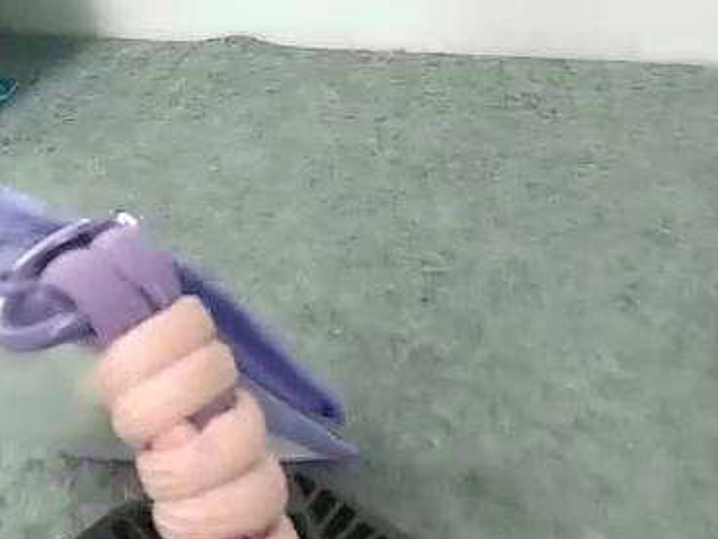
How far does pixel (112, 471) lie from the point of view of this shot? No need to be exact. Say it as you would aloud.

Thirty-two centimetres.

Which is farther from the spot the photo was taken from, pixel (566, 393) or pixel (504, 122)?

Pixel (504, 122).

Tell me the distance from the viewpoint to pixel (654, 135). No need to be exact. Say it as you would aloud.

Forty-three centimetres.

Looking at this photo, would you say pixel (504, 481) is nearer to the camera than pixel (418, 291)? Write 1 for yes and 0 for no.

1

